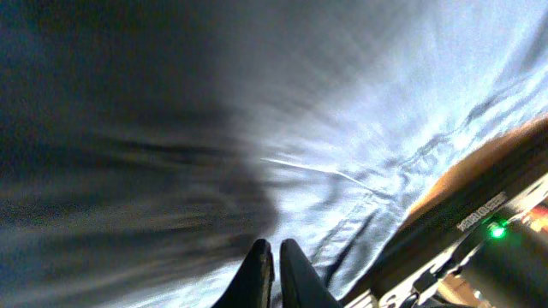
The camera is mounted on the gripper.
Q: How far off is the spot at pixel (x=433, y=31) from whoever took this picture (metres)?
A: 0.110 meters
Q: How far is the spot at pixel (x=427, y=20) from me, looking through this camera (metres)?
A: 0.105 meters
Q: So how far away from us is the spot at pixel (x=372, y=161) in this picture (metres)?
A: 0.142 meters
